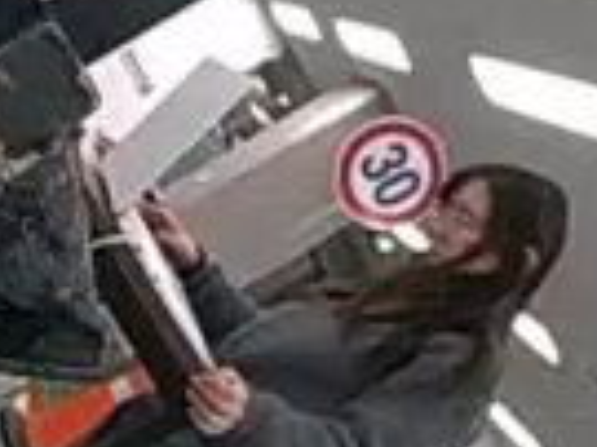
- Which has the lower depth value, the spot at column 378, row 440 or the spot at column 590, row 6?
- The spot at column 378, row 440
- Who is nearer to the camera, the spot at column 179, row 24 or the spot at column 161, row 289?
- The spot at column 161, row 289
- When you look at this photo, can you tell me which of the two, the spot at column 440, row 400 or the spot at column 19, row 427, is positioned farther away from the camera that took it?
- The spot at column 19, row 427
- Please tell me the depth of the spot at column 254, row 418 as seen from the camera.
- About 1.34 m
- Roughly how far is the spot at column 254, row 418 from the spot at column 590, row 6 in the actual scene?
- About 2.77 m
